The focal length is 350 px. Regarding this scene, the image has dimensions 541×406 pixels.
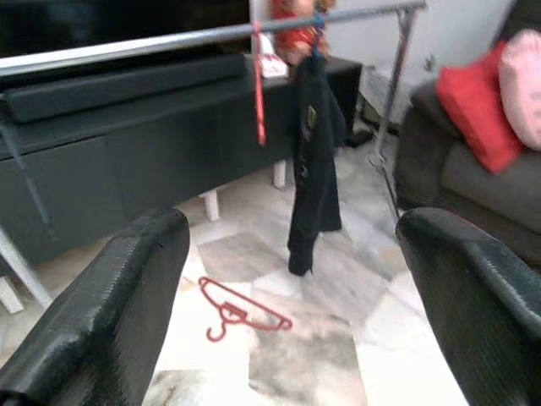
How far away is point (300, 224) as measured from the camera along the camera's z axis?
931 mm

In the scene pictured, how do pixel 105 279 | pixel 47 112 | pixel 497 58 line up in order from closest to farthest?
pixel 105 279, pixel 47 112, pixel 497 58

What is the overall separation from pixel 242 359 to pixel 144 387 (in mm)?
985

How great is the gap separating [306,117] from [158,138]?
1.479 feet

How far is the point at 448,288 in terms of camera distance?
0.249ft

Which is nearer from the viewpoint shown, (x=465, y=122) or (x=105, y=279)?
(x=105, y=279)

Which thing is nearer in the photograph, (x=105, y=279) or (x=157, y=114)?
(x=105, y=279)

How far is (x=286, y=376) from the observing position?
3.066 ft

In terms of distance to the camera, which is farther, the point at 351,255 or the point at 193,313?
the point at 351,255

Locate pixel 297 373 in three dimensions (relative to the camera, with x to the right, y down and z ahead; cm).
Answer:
(6.7, 47.0, 94.3)

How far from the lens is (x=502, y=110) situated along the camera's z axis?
1.109 metres

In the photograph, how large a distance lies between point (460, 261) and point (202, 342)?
41.44 inches

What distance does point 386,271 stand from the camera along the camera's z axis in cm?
124.6

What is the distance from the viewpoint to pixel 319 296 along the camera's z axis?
1.154 meters

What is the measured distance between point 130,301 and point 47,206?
3.372ft

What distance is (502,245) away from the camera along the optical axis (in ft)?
0.238

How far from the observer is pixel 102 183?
0.978 meters

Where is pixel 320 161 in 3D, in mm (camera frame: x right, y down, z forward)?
(118, -102, 847)

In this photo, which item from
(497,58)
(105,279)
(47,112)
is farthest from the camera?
(497,58)

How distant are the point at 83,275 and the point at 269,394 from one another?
3.170ft

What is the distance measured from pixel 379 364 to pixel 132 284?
3.459ft

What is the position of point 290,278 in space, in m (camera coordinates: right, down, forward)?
(0.062, 0.269, 1.215)

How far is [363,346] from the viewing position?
1.007m
